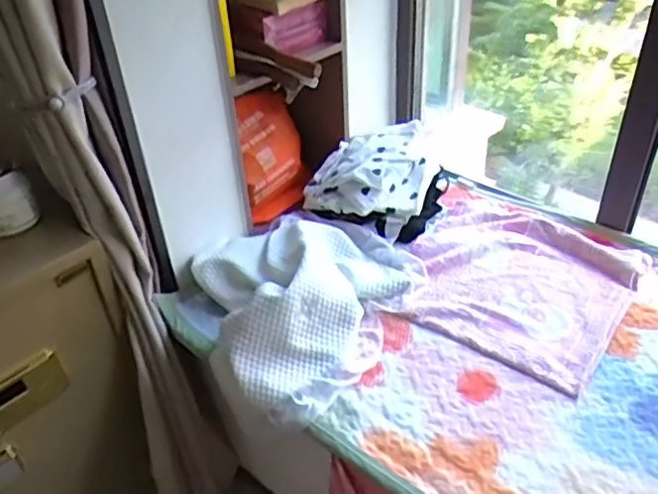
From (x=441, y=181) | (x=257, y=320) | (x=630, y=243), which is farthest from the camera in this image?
(x=441, y=181)

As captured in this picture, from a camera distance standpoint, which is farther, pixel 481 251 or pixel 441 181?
pixel 441 181

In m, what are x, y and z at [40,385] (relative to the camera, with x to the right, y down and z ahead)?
(-0.540, 0.259, 1.193)

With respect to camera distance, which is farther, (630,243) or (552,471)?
(630,243)

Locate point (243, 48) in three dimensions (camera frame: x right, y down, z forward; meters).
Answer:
(-0.188, -0.437, 1.371)

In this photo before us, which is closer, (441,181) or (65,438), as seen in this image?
(65,438)

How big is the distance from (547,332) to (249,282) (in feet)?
2.051

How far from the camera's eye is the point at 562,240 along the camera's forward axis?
1.433 m

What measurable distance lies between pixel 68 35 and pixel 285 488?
3.194 feet

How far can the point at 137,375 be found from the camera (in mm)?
1298

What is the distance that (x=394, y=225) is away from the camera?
1.509 meters

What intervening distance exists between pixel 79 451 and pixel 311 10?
3.597ft

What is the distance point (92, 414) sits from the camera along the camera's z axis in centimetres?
127.8

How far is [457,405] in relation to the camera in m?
1.096

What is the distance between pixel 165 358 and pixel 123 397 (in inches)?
4.54

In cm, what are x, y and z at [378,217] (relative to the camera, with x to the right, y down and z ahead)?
(12.1, -7.2, 150.4)

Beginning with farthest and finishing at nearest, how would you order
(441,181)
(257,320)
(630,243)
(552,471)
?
(441,181)
(630,243)
(257,320)
(552,471)

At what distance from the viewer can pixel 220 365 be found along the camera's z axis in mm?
1214

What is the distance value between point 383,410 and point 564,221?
27.76 inches

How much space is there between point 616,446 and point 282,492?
28.97 inches

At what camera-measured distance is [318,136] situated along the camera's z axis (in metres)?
1.673

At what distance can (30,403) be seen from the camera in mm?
1194

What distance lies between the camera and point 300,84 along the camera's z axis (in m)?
1.306
